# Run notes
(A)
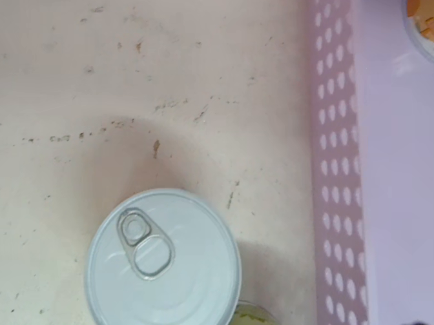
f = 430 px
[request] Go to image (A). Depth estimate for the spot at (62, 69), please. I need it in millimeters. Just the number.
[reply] 264
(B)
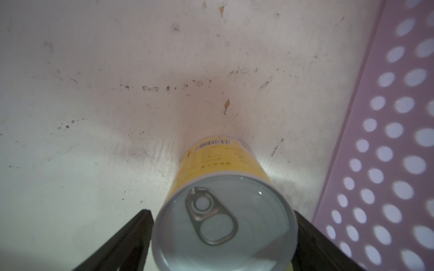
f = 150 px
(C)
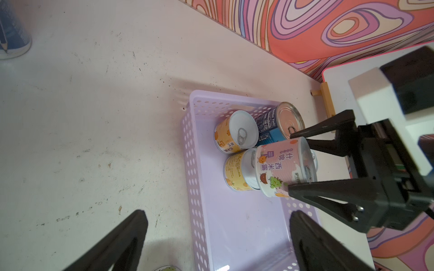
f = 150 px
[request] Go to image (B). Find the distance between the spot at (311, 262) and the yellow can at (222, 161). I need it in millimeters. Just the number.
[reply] 60
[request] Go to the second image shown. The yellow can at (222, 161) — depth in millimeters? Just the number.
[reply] 82
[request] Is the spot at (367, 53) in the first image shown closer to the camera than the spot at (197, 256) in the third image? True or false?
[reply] false
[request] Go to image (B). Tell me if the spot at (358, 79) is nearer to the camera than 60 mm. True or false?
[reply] false
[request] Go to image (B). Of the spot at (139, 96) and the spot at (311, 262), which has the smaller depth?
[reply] spot at (311, 262)
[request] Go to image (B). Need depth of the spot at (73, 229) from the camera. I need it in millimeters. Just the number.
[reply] 141
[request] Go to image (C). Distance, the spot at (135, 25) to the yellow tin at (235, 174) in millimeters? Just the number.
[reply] 349
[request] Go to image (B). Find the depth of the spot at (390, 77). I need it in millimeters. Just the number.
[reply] 98
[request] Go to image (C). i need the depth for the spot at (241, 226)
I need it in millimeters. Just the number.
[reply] 305
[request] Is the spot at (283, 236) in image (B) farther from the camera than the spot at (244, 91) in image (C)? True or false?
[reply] false
